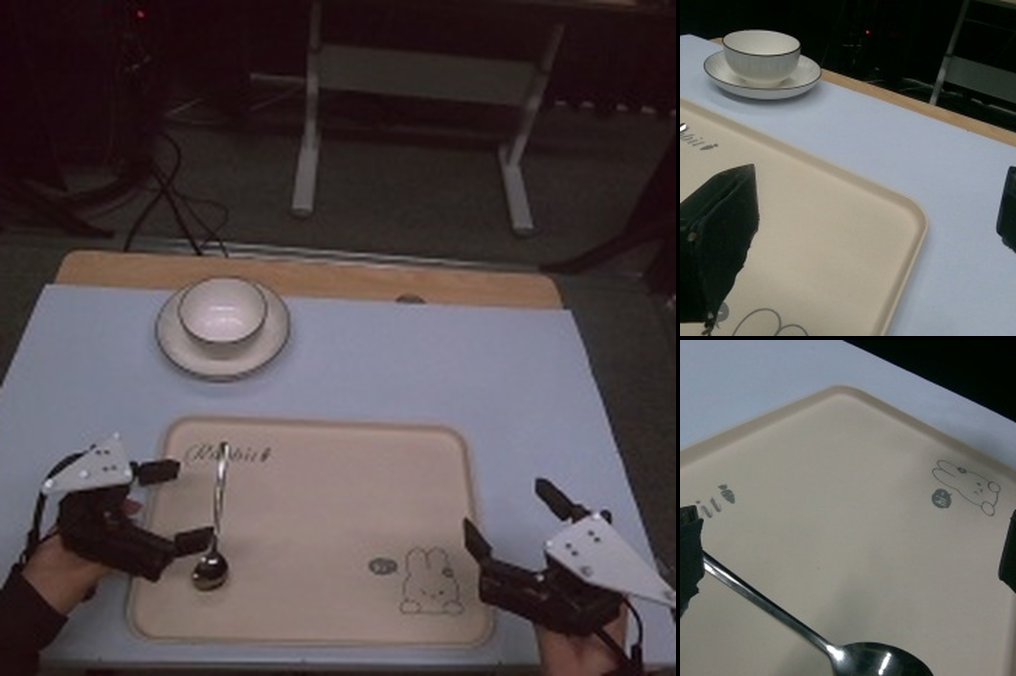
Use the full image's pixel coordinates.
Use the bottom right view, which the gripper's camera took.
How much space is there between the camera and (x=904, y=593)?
202 millimetres

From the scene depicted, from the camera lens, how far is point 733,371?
359 millimetres

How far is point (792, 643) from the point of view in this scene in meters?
0.156

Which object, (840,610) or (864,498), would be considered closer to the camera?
(840,610)

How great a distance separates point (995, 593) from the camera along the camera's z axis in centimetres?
23.0

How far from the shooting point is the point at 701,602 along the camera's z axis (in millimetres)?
154

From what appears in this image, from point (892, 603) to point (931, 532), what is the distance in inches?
3.29

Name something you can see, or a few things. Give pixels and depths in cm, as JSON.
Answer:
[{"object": "spoon", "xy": [770, 609], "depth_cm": 16.4}, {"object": "tray", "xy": [840, 480], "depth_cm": 26.7}]

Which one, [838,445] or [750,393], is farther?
[750,393]

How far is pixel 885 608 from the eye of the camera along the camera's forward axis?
0.190m

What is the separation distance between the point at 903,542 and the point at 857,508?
45 mm

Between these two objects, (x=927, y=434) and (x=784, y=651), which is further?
(x=927, y=434)

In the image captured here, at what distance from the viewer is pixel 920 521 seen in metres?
0.261

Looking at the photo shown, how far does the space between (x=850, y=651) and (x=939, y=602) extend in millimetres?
76

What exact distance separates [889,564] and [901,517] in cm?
5.4

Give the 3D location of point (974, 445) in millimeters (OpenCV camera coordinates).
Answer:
(165, -82, 412)

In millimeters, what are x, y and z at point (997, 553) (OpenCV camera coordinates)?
(123, 38, 263)

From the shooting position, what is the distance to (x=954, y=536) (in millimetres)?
261
